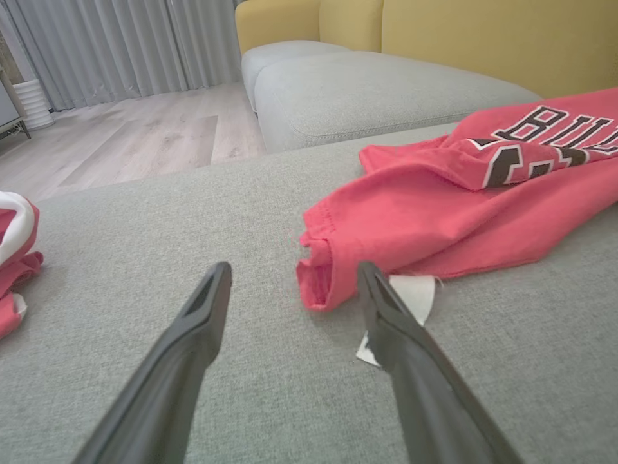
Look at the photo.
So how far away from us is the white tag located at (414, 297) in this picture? 17.5 centimetres
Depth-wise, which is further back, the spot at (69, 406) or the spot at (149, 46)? the spot at (149, 46)
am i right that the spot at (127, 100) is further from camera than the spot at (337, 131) yes
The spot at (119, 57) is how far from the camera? 305.2 centimetres
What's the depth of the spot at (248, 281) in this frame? 19.8 centimetres
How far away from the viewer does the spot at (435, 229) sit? 18.6 centimetres
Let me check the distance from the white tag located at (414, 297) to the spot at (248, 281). 10.0 centimetres
